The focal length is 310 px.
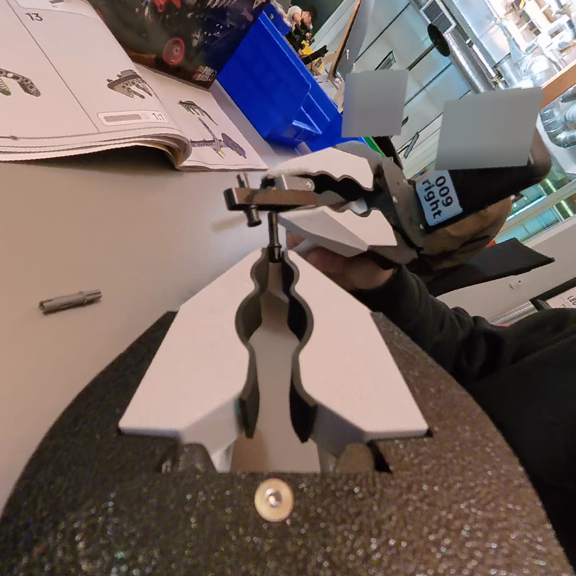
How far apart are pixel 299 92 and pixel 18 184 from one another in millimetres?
407

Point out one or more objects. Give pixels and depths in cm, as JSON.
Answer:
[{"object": "black lego assembly", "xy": [268, 196], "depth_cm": 14.4}, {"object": "open instruction booklet", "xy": [25, 91], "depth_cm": 16.6}, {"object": "grey table", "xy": [25, 236], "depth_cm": 13.3}, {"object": "loose grey pin", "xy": [69, 302], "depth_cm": 12.8}, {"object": "thin black pin", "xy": [273, 232], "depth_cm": 14.7}]

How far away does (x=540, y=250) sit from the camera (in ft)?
11.56

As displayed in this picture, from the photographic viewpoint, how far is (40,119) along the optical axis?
165 millimetres

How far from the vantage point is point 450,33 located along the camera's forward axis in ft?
16.42

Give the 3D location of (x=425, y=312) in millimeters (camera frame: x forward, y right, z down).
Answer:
(347, 150, 27)

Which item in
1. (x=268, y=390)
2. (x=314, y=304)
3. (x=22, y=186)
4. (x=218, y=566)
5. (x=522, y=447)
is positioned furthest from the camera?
(x=522, y=447)

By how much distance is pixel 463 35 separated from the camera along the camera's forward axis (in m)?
4.89

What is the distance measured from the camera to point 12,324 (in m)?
0.11

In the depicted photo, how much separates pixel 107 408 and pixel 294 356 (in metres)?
0.05

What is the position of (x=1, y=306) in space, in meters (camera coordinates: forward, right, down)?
(0.112, -0.107, 0.007)

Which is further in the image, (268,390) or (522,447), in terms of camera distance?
(522,447)

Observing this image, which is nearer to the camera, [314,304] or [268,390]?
[314,304]

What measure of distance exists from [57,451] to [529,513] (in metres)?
0.09

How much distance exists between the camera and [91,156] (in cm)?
19.0

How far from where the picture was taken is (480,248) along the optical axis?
1194 mm

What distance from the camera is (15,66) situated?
0.17 meters

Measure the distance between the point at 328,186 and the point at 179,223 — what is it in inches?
4.19
